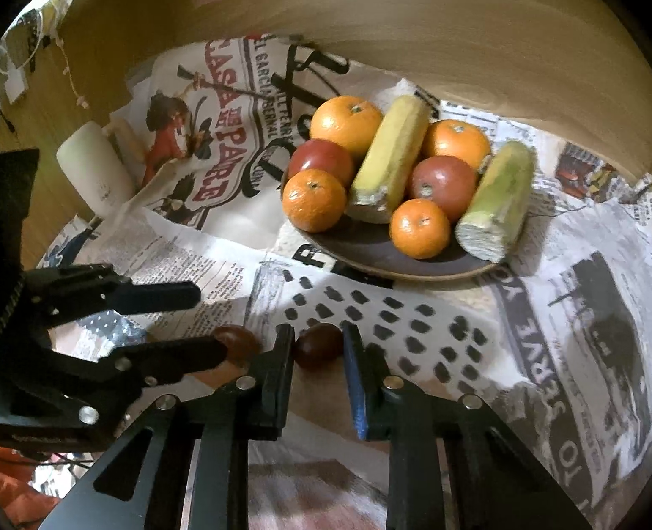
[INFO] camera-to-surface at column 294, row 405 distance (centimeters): 11
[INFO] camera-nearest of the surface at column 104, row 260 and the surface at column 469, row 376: surface at column 469, row 376
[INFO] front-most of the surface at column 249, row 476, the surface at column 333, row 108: surface at column 249, row 476
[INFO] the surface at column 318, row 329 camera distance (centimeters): 12
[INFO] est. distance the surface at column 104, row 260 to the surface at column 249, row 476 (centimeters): 23
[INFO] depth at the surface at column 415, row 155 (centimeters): 16
